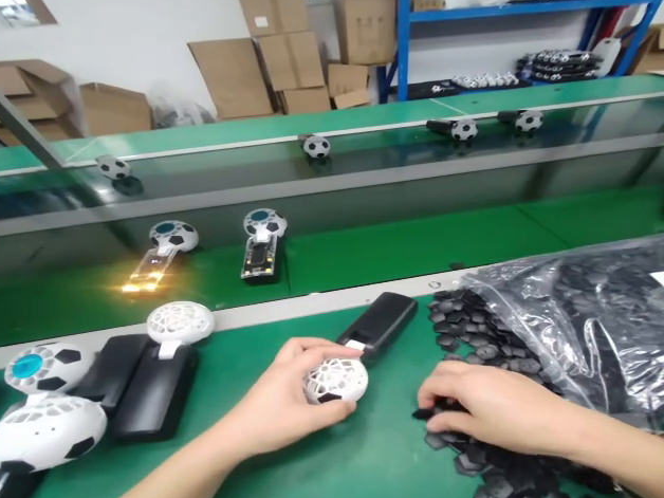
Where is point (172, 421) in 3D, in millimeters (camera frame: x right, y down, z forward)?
(-142, 206, 283)

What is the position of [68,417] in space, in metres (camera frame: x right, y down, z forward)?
(-0.194, 0.166, 0.242)

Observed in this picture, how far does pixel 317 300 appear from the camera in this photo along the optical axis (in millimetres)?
421

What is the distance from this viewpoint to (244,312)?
0.415 m

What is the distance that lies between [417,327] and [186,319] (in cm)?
24.7

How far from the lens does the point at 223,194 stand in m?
0.731

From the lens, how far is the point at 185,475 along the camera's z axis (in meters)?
0.189

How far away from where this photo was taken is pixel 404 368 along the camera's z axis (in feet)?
1.003

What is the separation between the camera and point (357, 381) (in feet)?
0.862

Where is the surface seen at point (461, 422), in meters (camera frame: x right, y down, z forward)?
(0.100, 0.177, 0.222)

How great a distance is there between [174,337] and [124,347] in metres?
0.060

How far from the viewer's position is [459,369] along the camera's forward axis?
0.245 meters

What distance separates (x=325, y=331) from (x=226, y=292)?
0.573ft

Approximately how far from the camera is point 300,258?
52.0cm

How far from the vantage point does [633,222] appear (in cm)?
50.6
